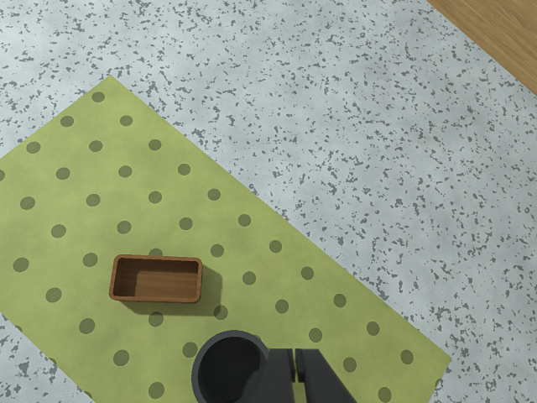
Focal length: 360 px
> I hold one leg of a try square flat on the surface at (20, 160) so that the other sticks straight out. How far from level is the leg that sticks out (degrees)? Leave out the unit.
90
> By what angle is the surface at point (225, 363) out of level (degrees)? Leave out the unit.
0
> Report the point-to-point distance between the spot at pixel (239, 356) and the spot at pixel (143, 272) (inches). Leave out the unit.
5
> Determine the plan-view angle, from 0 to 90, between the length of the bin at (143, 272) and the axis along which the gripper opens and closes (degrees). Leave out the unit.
1
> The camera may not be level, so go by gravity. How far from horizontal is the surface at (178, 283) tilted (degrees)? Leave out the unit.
0
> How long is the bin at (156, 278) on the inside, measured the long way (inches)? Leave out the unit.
3
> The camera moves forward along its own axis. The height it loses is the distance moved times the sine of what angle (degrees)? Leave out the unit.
70
